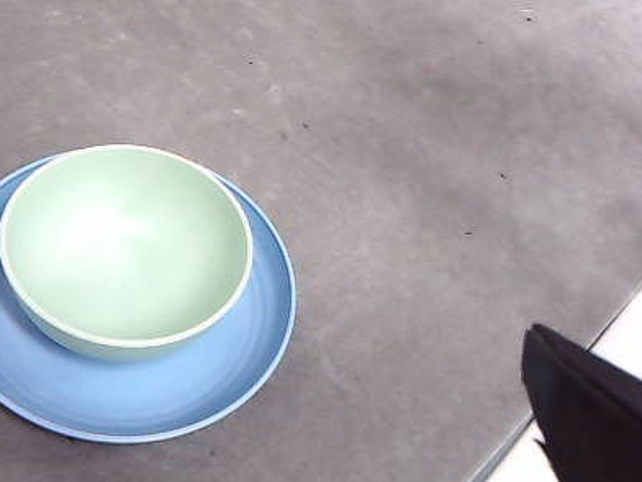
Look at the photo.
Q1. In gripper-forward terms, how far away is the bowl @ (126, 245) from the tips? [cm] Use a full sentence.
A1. Along the tool axis, the bowl @ (126, 245) sits beyond the tool tip by 32.2 cm.

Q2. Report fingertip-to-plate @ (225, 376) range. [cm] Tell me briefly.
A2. The plate @ (225, 376) sits 30.8 cm from the gripper's fingertips.

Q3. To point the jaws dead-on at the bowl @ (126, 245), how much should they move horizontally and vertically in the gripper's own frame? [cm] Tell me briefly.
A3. You'd move 8.1 cm to the left and 13.9 cm down.

